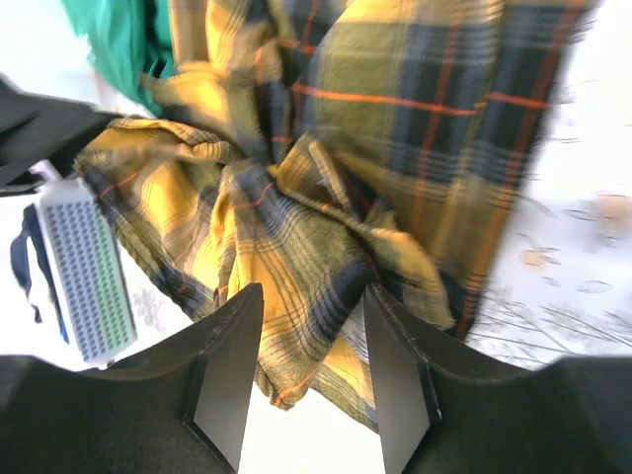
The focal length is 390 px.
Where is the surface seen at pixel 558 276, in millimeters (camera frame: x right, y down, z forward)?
(121, 18, 193)

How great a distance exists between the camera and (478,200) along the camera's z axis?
0.673 feet

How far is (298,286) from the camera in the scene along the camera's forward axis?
18.2 centimetres

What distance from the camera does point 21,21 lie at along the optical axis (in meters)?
0.53

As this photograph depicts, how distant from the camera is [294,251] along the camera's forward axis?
7.43 inches

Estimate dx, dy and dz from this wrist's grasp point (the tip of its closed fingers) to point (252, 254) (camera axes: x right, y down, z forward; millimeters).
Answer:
(-31, -13, 46)

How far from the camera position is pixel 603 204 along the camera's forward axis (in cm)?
17.4

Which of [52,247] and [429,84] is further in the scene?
[52,247]

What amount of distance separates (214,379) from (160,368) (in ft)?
0.05

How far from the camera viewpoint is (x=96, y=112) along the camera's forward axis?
0.26 m

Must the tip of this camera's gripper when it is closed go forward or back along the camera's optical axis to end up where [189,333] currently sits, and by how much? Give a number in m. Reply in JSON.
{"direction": "back", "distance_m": 0.056}

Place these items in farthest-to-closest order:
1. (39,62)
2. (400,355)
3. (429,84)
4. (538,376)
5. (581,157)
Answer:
(39,62) > (429,84) > (581,157) > (400,355) > (538,376)

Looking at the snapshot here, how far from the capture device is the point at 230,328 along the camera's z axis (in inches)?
3.79

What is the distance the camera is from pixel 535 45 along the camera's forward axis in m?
0.16

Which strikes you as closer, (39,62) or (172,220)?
(172,220)

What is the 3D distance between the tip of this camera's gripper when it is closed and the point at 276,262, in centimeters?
4.7

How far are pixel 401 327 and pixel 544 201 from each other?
137 millimetres

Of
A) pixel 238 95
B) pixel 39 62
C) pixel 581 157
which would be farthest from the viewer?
pixel 39 62

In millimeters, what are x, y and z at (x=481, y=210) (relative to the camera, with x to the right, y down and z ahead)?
(88, -16, 207)

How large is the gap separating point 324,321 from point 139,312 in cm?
57.0

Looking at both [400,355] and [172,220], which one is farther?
[172,220]

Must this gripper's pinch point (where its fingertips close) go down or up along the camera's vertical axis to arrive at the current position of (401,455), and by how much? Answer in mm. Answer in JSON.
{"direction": "down", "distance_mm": 28}

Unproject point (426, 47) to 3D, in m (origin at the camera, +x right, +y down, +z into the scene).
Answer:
(0.056, -0.099, 0.198)

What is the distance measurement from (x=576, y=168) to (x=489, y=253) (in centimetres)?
5.9

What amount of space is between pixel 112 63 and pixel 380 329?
365 millimetres

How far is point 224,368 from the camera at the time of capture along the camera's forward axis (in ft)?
0.29

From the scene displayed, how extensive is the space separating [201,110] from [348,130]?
120 mm
